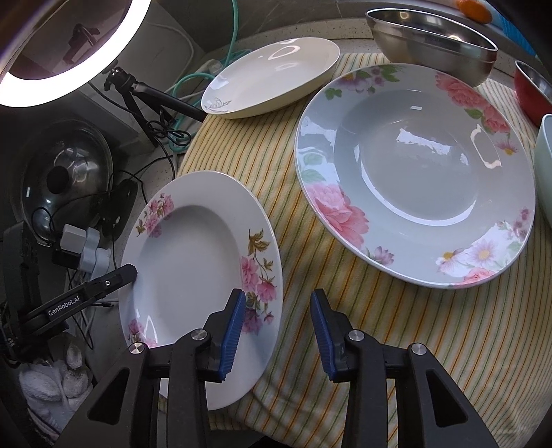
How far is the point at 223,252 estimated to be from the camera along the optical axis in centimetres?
15.8

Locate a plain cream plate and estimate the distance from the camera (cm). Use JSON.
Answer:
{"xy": [272, 79], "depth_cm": 21.8}

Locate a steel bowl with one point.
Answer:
(431, 41)

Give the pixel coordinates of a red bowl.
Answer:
(532, 90)

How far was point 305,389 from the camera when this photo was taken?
0.12 meters

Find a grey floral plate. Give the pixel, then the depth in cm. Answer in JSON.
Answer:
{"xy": [417, 172], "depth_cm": 12.1}

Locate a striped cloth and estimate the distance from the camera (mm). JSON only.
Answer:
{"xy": [396, 327], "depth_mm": 106}

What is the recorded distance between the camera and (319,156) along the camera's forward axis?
0.427ft

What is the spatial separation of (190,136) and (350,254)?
0.27 metres

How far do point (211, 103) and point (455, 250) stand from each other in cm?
28.7

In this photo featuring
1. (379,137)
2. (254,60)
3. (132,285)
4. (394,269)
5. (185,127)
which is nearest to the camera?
(394,269)

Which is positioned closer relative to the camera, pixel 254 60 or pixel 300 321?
pixel 300 321

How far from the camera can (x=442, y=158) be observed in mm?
114

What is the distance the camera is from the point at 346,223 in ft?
0.36

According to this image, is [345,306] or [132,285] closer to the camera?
[345,306]

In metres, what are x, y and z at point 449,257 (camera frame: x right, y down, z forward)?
(0.092, 0.010, 0.086)

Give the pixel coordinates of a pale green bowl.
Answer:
[544,165]

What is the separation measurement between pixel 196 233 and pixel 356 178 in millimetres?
133

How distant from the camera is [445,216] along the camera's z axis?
10.5cm

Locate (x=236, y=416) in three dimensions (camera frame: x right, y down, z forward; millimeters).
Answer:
(-33, 145, 128)

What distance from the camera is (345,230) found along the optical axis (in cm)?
10.7

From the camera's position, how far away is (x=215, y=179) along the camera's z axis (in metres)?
0.16

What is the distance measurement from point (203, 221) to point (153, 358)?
0.12 m
